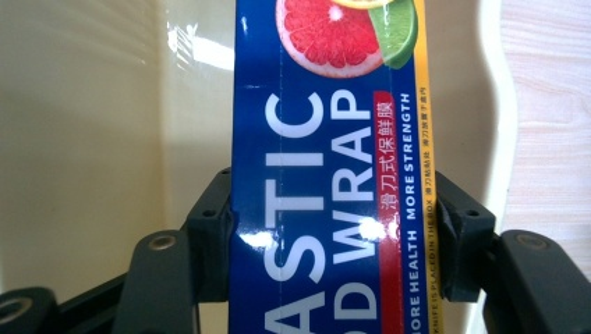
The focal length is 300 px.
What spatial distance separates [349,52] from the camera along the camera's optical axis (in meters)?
0.082

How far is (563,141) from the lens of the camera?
0.296 metres

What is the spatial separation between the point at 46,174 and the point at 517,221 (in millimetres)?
377

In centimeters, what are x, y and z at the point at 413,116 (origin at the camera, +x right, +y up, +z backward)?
(3.2, 1.4, -8.1)

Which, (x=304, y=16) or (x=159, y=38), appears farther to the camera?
(x=159, y=38)

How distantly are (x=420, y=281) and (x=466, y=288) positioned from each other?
11 mm

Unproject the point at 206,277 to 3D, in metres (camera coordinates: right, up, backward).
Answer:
(-0.022, -0.027, -0.075)

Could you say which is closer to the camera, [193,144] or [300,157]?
[300,157]

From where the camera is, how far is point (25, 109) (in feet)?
0.304

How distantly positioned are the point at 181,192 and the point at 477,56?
210 mm

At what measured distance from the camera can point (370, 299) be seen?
0.249ft

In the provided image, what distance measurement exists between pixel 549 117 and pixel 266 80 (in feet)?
1.069

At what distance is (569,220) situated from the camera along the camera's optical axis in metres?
0.319

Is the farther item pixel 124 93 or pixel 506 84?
pixel 124 93

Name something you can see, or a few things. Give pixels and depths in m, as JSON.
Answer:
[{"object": "long blue cardboard plastic-wrap box", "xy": [328, 173], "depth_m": 0.079}]

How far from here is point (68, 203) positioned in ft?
0.374

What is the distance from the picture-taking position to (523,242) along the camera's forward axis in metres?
0.066

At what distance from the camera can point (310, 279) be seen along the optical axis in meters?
0.076
